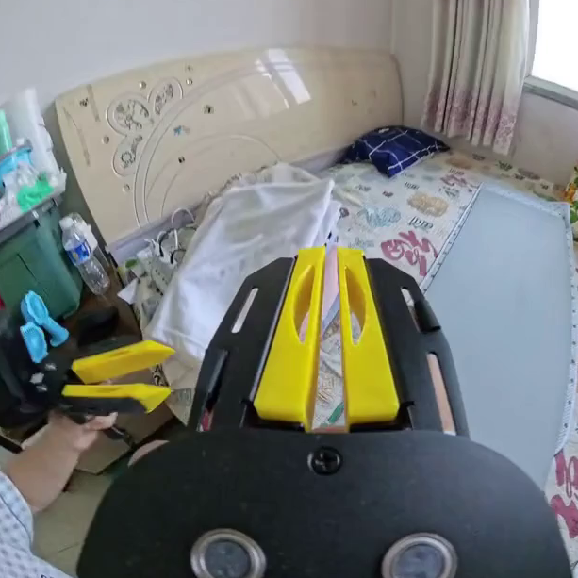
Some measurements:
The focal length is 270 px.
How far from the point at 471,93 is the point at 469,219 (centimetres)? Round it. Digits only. 103
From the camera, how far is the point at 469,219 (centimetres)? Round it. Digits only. 86
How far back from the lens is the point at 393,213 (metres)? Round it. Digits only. 0.91
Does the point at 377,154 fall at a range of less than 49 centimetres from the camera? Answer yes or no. no
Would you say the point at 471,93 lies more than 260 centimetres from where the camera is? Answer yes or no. no
